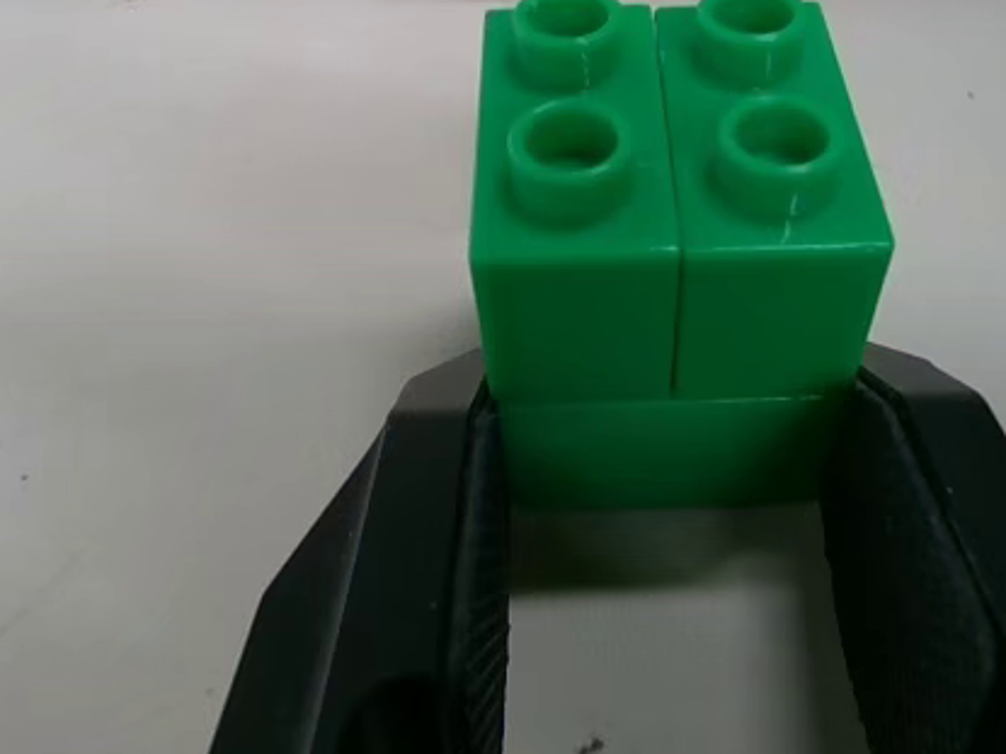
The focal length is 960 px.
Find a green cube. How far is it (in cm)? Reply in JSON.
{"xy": [662, 204], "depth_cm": 7.7}
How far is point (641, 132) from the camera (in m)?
0.083
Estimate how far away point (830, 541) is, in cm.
8.5
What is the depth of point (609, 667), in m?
0.081
